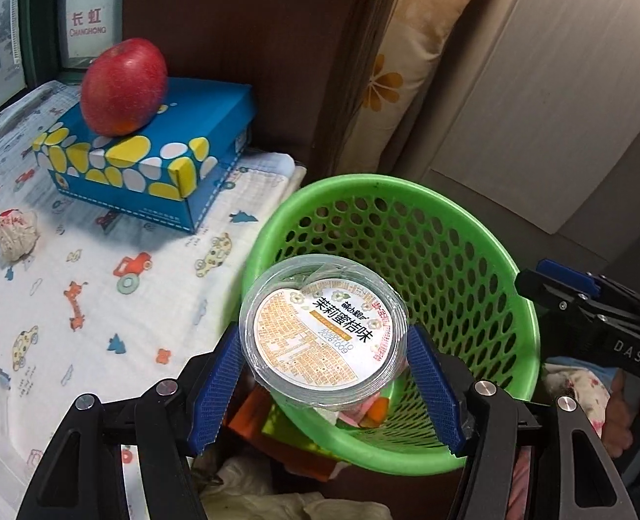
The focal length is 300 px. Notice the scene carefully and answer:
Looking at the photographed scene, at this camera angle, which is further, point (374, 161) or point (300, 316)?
point (374, 161)

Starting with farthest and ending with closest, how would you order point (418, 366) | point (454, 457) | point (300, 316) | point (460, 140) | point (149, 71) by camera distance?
point (460, 140)
point (149, 71)
point (454, 457)
point (300, 316)
point (418, 366)

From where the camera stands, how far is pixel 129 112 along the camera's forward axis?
19.1 cm

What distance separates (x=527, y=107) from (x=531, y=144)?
0.258 feet

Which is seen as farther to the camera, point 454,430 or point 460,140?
point 460,140

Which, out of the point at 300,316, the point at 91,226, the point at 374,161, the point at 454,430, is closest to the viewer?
the point at 454,430

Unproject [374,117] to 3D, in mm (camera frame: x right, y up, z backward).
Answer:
(117, 308, -596)

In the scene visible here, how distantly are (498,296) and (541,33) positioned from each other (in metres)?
0.443

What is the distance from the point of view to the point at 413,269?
0.370 metres

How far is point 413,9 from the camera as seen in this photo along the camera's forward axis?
0.388 m

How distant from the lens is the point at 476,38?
0.402 metres

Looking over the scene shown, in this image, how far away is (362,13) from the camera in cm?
22.0

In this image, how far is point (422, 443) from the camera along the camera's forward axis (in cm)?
20.4

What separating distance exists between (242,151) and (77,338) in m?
0.274

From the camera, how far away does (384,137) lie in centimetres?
64.5

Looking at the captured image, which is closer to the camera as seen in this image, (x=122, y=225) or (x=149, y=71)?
(x=149, y=71)

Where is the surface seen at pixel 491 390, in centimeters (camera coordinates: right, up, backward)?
(4.8, -3.8, -7.0)

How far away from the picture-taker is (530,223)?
0.575m

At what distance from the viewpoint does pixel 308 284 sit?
0.450 feet

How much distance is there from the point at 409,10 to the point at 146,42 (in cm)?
46.3

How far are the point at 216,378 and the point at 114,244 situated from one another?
0.241 meters

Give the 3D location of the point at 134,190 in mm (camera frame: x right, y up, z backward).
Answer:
(-170, 61, -234)

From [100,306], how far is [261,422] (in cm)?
26.8
